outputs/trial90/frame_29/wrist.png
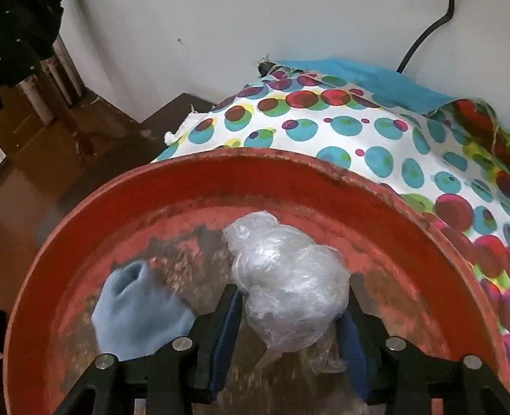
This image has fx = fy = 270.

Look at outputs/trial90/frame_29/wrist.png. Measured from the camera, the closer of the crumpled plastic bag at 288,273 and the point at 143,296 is the crumpled plastic bag at 288,273.
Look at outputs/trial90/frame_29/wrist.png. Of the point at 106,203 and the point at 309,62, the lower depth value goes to the point at 106,203.
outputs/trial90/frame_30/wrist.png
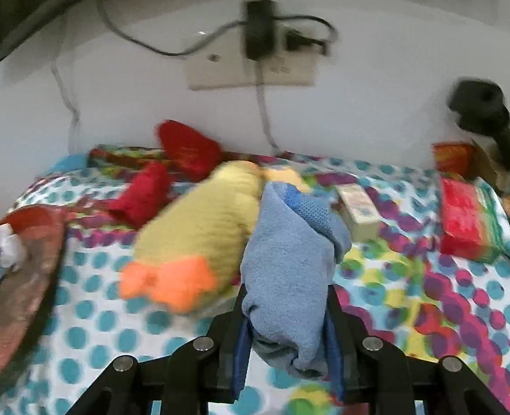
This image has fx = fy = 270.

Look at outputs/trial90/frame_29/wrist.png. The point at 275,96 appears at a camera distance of 22.6 cm.
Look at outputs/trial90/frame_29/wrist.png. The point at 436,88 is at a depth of 20.2 cm.
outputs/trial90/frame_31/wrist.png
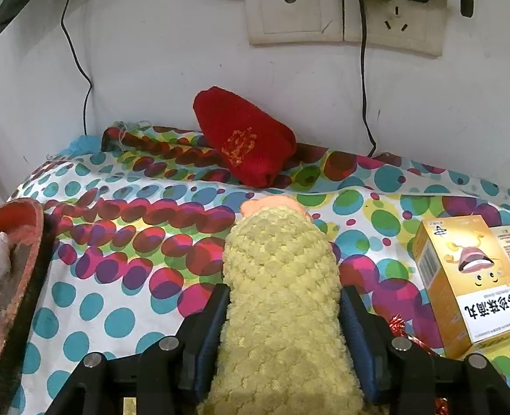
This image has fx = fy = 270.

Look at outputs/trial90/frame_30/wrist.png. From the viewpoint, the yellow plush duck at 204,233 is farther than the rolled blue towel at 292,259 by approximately 10.0 cm.
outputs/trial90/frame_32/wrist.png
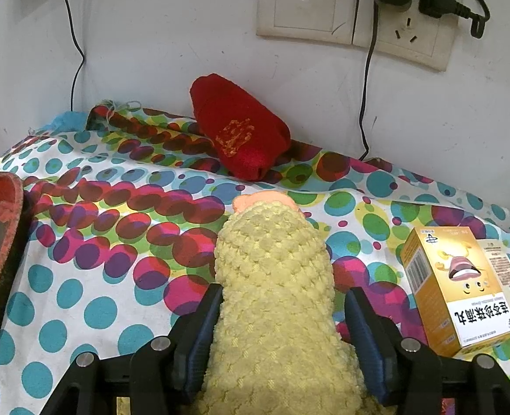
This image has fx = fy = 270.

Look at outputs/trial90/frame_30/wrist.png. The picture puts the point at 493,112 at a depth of 20.6 cm.
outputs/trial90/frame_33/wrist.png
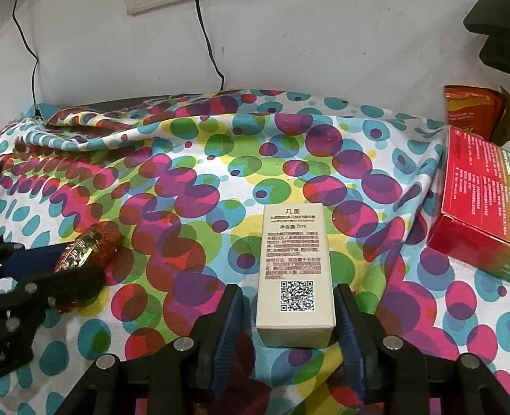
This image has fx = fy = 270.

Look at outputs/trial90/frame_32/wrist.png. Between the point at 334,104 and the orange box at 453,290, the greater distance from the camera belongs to the point at 334,104.
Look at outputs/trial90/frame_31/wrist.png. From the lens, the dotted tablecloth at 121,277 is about 18.1 cm away.
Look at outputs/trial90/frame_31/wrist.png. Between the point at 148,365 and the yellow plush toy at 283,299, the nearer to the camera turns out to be the point at 148,365.
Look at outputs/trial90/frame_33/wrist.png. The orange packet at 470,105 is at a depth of 19.8 cm.
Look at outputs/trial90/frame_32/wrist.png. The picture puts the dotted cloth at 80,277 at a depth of 15.7 cm.
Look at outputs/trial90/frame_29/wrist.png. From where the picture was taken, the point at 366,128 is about 18.4 cm away.
